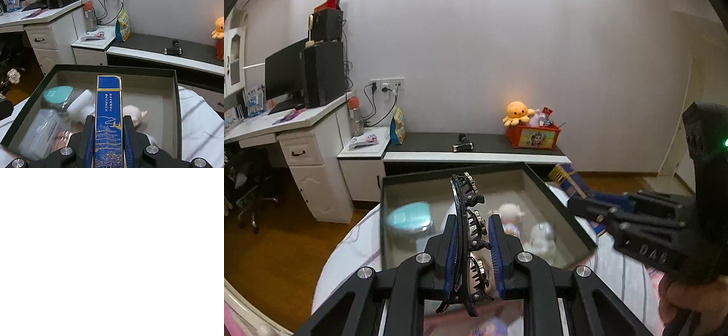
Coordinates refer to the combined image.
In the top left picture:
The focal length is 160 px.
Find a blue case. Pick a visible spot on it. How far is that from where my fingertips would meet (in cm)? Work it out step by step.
Where the fingertips would meet: at (108, 125), depth ≈ 12.9 cm
Blue case: at (108, 126), depth ≈ 10.8 cm
Forward = object depth − fingertip depth = 10.8 − 12.9 = -2.1 cm
Right of the fingertips ≈ 0.0 cm
Down from the fingertips ≈ -0.5 cm
Total distance = √(forward² + right² + down²) = √((-2.1)² + 0.0² + (-0.5)²) = 2.2 cm
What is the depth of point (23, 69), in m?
1.746
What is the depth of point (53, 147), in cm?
22.7
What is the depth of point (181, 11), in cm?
103.5
